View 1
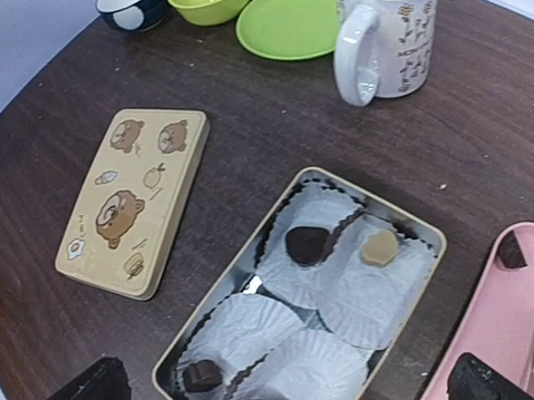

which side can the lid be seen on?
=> Left.
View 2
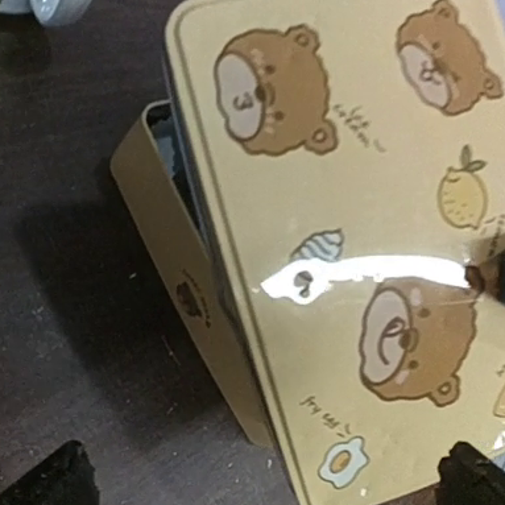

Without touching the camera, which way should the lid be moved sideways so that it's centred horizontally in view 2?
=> Left.
